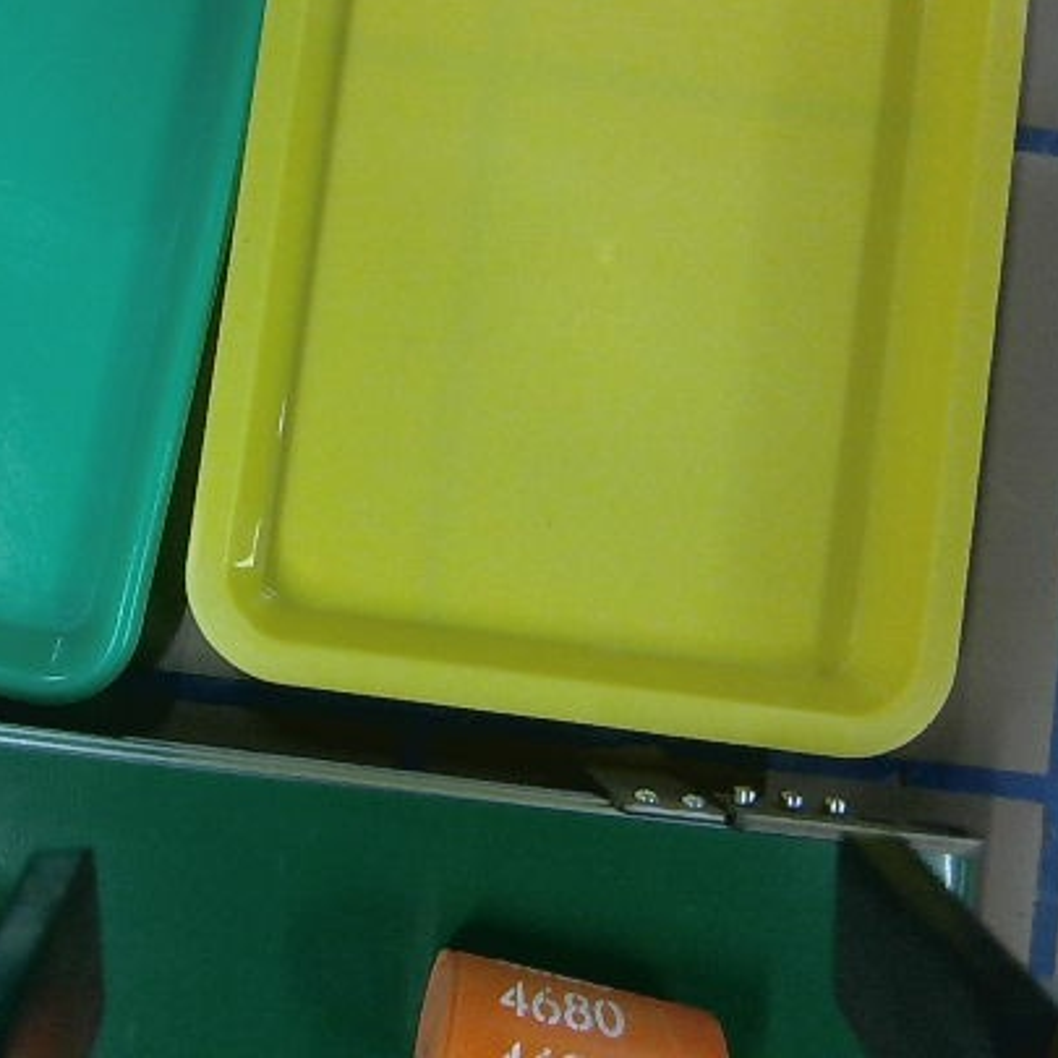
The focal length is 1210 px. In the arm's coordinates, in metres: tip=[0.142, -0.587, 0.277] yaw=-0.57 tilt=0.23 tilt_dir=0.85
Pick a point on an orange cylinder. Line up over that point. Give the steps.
Orange cylinder: pixel (487, 1007)
Where the gripper would land: (385, 691)
Offset right in the picture ≈ 0.025 m
Offset up in the picture ≈ -0.083 m
Picture right, in the arm's axes = (cos(yaw), sin(yaw)) = (cos(-0.57), sin(-0.57)) = (0.842, -0.540)
Picture up, in the arm's axes = (-sin(yaw), cos(yaw)) = (0.540, 0.842)
Move = offset right · picture right + offset up · picture up = 0.025 · (0.842, -0.540) + (-0.083) · (0.540, 0.842) = (-0.024, -0.083) m
Goal = tip + move = (0.142, -0.587) + (-0.024, -0.083) = (0.118, -0.670) m
Distance to move = √((-0.024)² + (-0.083)²) = 0.086 m
Lined up before the move (within 0.02 m)? 0.086 ≥ 0.02, so no
